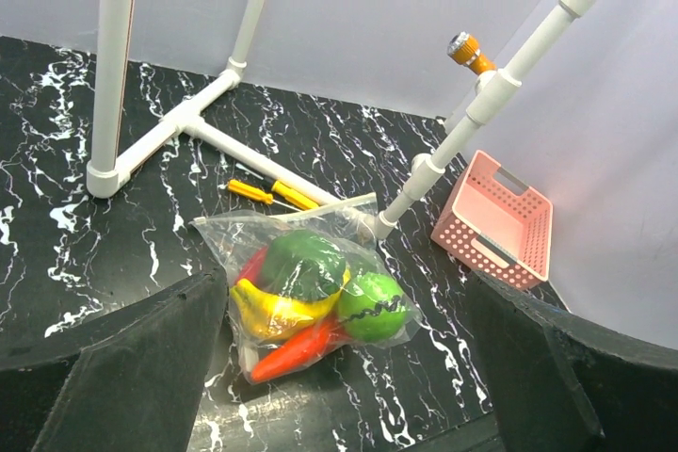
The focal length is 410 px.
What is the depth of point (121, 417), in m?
0.084
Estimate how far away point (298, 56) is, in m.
0.813
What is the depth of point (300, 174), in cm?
71.0
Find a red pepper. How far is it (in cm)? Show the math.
Location: (323, 336)
Edges: (251, 380), (340, 326)
Apparent size = √((340 - 251)² + (380 - 326)²) = 104 px
Actual size ≈ 10.8 cm
Depth = focal length · actual size / apparent size = 410 · 10.8 / 104 = 42.6 cm
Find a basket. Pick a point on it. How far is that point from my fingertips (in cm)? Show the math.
Where the fingertips would meet: pixel (344, 278), depth ≈ 14.9 cm
Basket: pixel (497, 212), depth ≈ 93.6 cm
Ahead = object depth - fingertip depth = 93.6 - 14.9 = 78.7 cm
Right of the fingertips ≈ 34.1 cm
Down from the fingertips ≈ -5.8 cm
Total distance = √(ahead² + right² + down²) = √(78.7² + 34.1² + (-5.8)²) = 86.0 cm
